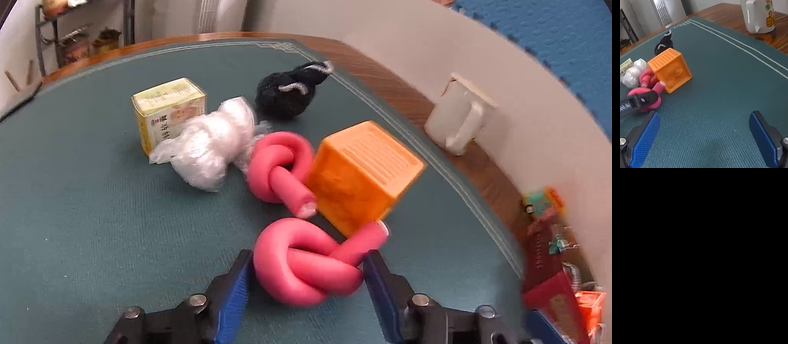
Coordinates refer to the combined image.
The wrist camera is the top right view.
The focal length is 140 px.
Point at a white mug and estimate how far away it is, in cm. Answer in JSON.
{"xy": [757, 13], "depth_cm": 27.0}
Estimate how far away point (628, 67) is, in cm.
30.9
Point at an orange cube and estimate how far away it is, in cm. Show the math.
Position in the image: (671, 73)
Opposite edges: (657, 79), (684, 59)
Size in pixels = √((684 - 657)² + (79 - 59)²) = 34 px
Physical size ≈ 5.4 cm
Depth = focal length · physical size / size in pixels = 140 · 5.4 / 34 = 22.2 cm
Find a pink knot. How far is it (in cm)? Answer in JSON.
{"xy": [654, 102], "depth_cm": 19.6}
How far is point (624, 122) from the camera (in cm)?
21.5
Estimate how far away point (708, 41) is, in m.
0.347
